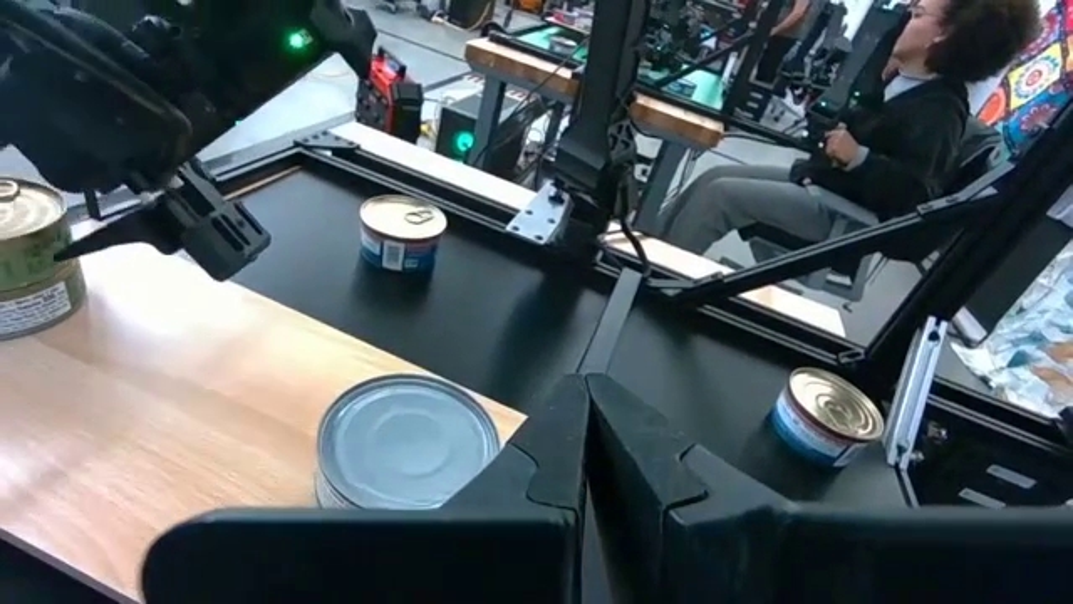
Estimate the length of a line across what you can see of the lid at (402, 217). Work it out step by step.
Physical size ~ 8.7 cm
Opposite edges: (361, 217), (445, 217)
Apparent size = 445 - 361 = 84 px
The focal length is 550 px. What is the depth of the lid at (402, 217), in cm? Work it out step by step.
Distance = focal length * physical size / apparent size = 550 * 8.7 / 84 = 57.0 cm
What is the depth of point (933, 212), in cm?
51.1
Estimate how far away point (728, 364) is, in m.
0.58
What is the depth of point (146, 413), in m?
0.30
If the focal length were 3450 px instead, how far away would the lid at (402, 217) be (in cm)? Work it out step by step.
Distance = focal length * physical size / apparent size = 3450 * 8.7 / 84 = 357.3 cm
